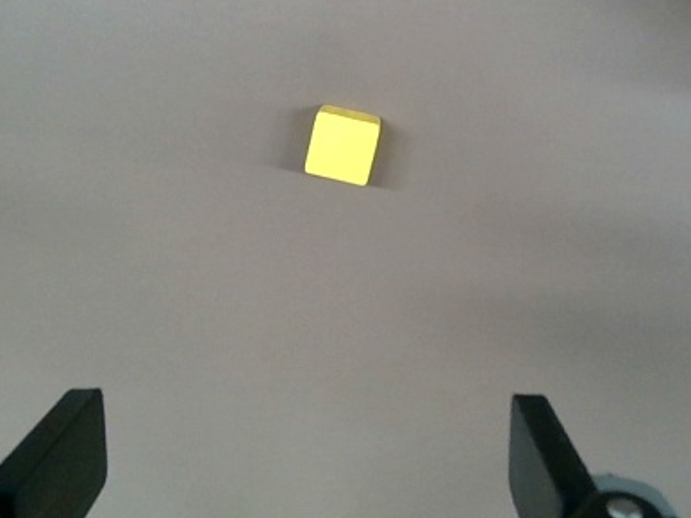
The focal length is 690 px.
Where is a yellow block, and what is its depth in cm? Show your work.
Position in the image: (345, 134)
Edges: (334, 179), (351, 112)
Size in pixels = sqrt((351 - 334)^2 + (179 - 112)^2) = 69 px
Physical size: about 5.3 cm
Distance = focal length * physical size / size in pixels = 690 * 5.3 / 69 = 53.0 cm
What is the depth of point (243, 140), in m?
0.578
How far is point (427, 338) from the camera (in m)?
0.606
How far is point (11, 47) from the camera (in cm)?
56.8
